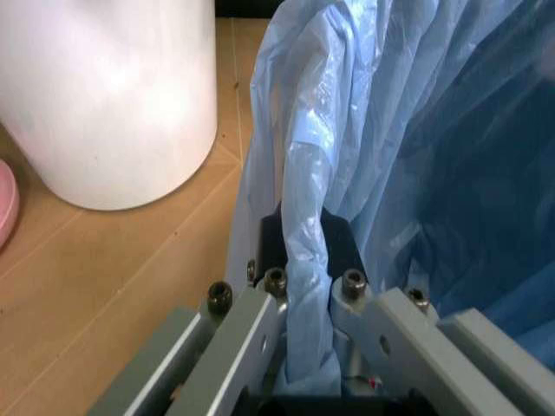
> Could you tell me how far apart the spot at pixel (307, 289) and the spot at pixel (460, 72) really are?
Taking depth into account, the spot at pixel (307, 289) and the spot at pixel (460, 72) are 15.2 centimetres apart.
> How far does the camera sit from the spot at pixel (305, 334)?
The camera sees the spot at pixel (305, 334) at a depth of 8.9 centimetres.
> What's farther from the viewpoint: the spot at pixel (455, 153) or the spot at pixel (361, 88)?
From the camera's viewpoint, the farther of the spot at pixel (455, 153) and the spot at pixel (361, 88) is the spot at pixel (455, 153).
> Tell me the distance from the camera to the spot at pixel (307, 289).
The estimated depth of the spot at pixel (307, 289) from the camera is 8.8 centimetres.
